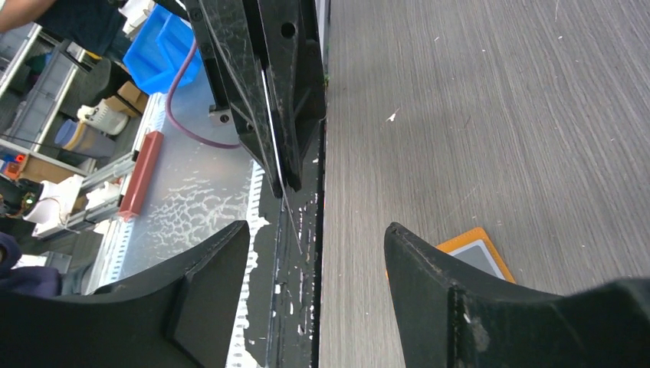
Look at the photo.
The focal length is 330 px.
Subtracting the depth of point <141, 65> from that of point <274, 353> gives -41.6 cm.
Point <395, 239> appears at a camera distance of 12.7 cm.
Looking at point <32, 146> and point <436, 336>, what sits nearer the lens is point <436, 336>.
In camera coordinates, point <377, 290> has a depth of 34.4 cm.
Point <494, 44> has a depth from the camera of 38.0 cm.
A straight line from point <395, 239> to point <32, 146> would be 415.9 cm long.
